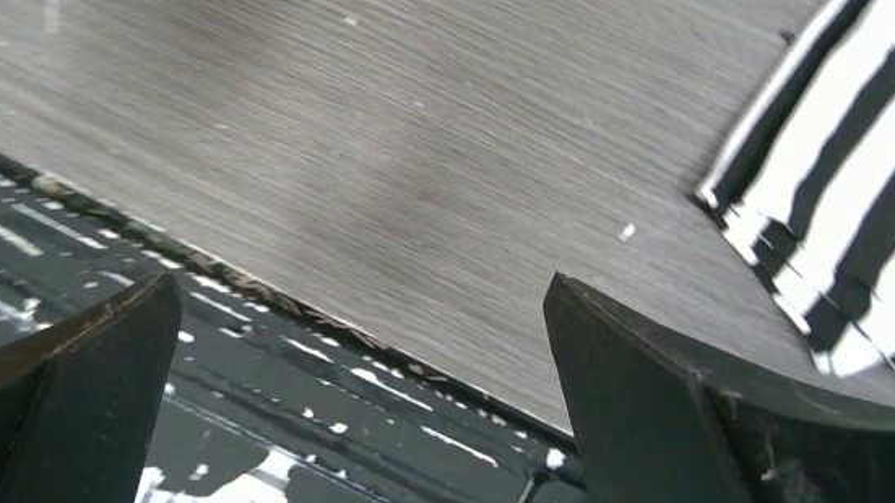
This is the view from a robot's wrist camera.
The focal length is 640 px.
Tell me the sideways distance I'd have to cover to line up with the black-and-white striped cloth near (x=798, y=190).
18.3 cm right
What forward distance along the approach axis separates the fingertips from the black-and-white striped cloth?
9.7 cm
